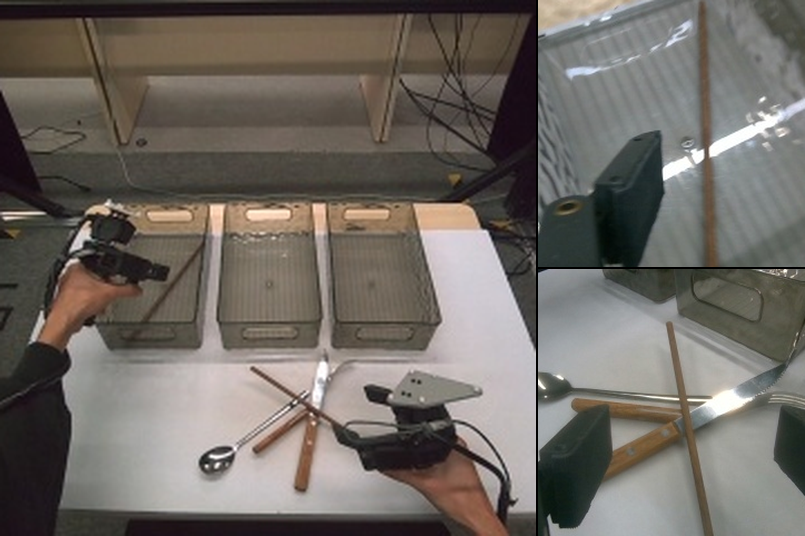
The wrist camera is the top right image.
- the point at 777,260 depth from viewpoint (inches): 7
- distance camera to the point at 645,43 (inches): 9
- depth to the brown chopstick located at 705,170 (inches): 8
